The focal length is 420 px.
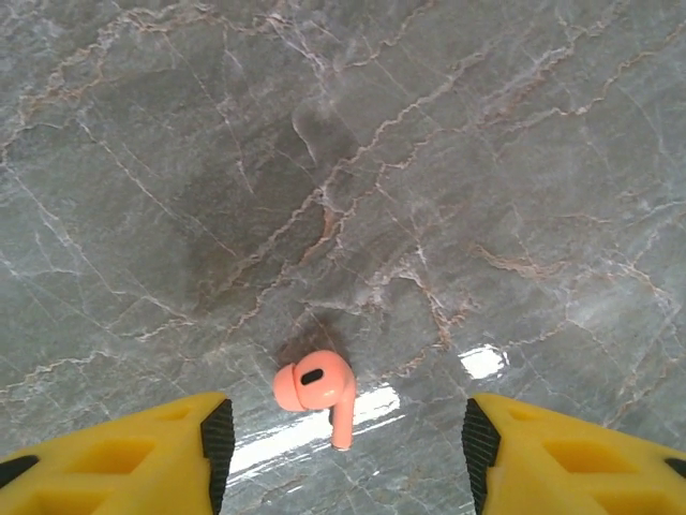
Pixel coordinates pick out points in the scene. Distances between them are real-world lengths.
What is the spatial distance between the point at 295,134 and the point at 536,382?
0.107 m

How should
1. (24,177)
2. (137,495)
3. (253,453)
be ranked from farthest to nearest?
(253,453)
(24,177)
(137,495)

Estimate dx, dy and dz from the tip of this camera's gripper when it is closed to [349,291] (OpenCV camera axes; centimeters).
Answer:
(0.0, -2.5, 2.7)

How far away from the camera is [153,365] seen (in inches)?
4.65

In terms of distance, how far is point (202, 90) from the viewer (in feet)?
0.343

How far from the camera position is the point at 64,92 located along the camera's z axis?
3.98 inches

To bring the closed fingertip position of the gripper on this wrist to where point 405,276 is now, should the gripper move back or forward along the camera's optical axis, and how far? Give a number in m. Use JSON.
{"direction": "forward", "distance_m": 0.028}

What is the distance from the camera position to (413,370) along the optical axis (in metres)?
0.128

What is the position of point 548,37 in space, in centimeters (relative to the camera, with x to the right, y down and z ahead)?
(5.4, -5.8, 11.2)

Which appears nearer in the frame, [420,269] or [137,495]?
[137,495]

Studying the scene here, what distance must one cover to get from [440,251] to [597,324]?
5.9 centimetres

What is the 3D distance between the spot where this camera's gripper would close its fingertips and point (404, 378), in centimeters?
3.9

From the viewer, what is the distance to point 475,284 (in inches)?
4.89

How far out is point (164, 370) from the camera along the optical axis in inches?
4.68

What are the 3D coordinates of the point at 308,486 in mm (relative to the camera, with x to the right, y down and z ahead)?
(-12, 74, 132)

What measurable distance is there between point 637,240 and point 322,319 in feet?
0.325

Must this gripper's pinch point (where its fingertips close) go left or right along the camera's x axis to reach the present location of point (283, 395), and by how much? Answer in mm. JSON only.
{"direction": "left", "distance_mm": 18}

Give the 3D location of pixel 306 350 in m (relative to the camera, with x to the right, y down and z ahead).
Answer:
(-0.012, 0.028, 0.122)

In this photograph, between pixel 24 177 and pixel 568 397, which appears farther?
pixel 568 397

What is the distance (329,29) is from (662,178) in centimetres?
10.6

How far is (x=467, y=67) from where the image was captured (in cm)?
11.1

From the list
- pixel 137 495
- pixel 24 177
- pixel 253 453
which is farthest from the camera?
pixel 253 453

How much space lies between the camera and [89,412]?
119 millimetres

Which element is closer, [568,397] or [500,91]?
[500,91]

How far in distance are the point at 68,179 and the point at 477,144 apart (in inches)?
4.25

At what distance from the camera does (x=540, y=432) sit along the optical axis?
7.0 centimetres
